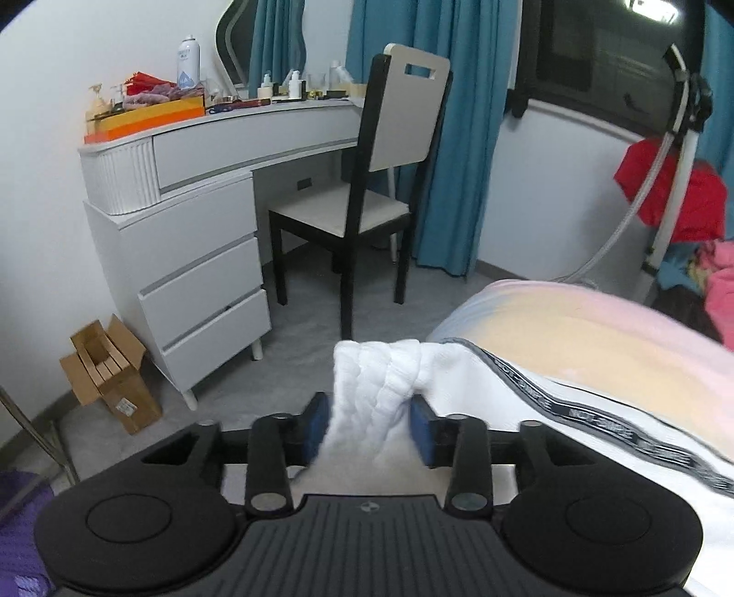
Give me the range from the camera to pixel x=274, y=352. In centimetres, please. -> 120 centimetres
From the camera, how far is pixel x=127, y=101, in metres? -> 0.55 metres
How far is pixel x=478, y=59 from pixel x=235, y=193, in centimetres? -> 112 centimetres
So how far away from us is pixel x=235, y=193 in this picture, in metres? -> 0.79 metres
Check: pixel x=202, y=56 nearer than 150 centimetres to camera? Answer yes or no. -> yes
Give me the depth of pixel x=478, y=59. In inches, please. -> 42 inches
